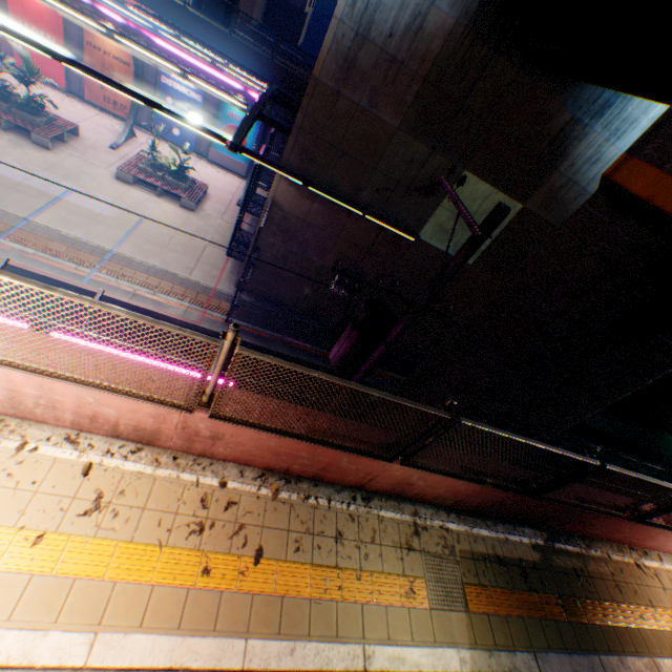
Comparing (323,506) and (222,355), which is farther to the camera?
(323,506)

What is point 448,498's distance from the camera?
538 centimetres

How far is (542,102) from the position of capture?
1105 centimetres

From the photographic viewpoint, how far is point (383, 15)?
31.5 feet

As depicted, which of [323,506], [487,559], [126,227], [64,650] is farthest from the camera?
[126,227]

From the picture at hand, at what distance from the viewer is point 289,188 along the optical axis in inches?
509

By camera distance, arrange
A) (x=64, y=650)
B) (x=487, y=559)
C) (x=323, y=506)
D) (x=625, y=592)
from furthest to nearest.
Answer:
(x=625, y=592)
(x=487, y=559)
(x=323, y=506)
(x=64, y=650)

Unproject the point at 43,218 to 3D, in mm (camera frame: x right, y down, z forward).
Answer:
(-11770, -4712, 13523)

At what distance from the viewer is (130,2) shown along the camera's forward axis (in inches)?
611

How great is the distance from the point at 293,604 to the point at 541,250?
20.2 ft

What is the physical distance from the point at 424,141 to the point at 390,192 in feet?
6.73

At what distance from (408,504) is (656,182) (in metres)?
5.47

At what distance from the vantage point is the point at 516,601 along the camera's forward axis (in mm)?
5129

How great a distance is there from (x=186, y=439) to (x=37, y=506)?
1454 millimetres

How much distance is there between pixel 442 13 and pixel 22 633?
1466 cm

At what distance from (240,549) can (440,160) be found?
13.1 meters

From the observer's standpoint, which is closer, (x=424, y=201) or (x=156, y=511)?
(x=156, y=511)

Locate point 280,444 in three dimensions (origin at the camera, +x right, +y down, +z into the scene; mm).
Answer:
(-687, 1354, 4188)

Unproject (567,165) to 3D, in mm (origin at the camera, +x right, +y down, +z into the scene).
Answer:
(8533, -6288, 12383)

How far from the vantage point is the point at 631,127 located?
455 inches

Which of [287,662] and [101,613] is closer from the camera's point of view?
[101,613]

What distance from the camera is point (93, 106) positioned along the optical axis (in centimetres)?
2097

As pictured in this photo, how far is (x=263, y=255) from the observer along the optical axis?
14922 millimetres
